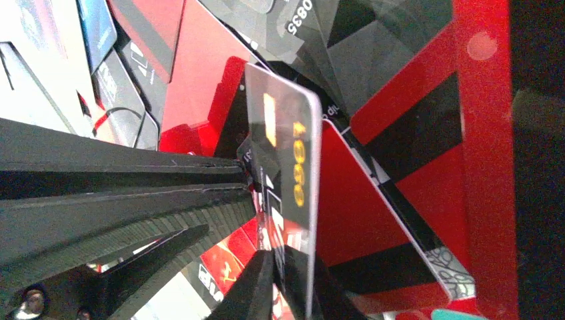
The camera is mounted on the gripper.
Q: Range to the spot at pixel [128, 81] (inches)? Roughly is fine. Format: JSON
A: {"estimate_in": 6}
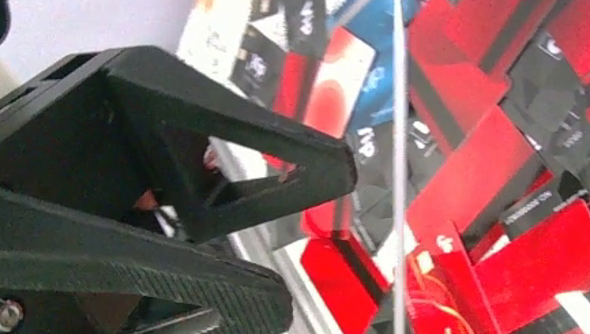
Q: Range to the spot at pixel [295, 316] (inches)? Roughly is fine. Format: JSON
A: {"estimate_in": 16}
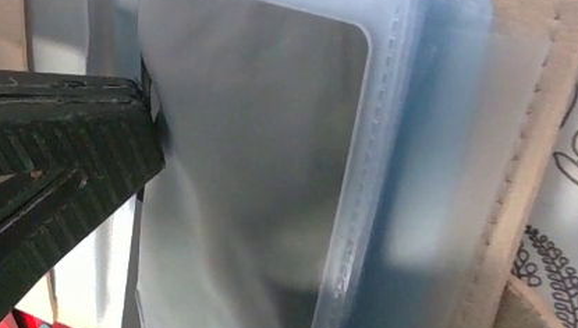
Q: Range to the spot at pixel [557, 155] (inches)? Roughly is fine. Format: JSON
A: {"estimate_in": 3}
